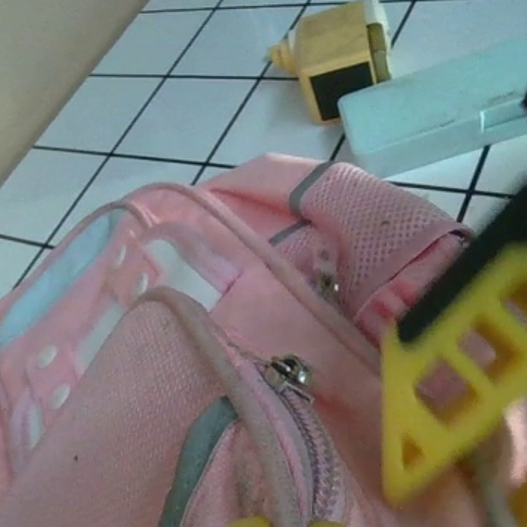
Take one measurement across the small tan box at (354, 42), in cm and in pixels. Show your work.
True size ≈ 7.4 cm
Opposite edges: (298, 85), (385, 19)
Apparent size = √((385 − 298)² + (85 − 19)²) = 109 px
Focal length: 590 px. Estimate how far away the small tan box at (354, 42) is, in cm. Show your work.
Distance from the camera = focal length × true size ÷ apparent size = 590 × 7.4 ÷ 109 = 40.1 cm
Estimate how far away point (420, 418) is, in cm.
11.2
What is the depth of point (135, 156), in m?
0.486
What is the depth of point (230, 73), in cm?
50.5
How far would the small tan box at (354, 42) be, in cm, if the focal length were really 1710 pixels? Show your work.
Distance from the camera = focal length × true size ÷ apparent size = 1710 × 7.4 ÷ 109 = 116.1 cm
